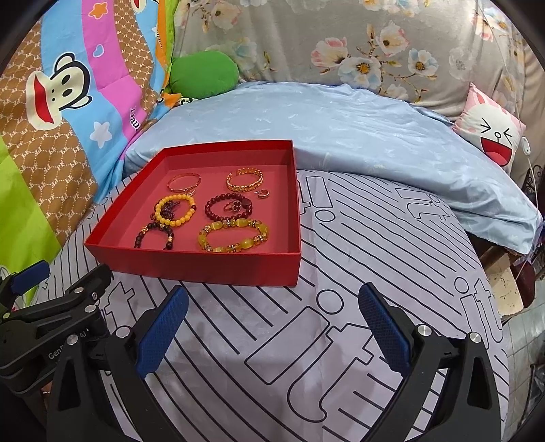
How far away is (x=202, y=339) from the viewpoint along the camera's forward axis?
0.156 metres

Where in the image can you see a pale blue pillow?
(340, 129)

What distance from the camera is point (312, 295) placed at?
187 mm

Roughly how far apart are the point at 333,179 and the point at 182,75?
847 millimetres

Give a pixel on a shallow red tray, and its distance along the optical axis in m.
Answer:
(204, 263), 0.171 m

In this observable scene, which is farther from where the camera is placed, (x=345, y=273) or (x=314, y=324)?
(x=345, y=273)

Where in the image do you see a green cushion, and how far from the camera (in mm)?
(204, 73), 718 mm

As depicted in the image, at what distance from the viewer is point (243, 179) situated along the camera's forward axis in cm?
33.1

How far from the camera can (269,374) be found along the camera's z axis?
5.38 inches

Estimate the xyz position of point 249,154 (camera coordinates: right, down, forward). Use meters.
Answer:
(-0.042, -0.129, 0.348)

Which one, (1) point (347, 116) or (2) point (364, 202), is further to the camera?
(1) point (347, 116)

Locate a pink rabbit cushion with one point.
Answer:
(491, 134)

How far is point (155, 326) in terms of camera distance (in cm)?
7.0

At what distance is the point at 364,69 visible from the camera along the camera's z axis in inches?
29.43

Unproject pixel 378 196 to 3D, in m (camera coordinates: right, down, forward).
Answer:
(0.162, -0.051, 0.297)

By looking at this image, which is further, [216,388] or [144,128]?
[144,128]

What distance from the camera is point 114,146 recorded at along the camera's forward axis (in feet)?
1.165

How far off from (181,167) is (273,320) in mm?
327

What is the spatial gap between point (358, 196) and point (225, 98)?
0.703m

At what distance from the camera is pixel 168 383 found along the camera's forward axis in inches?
4.91

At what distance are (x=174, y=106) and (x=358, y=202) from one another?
2.592 feet
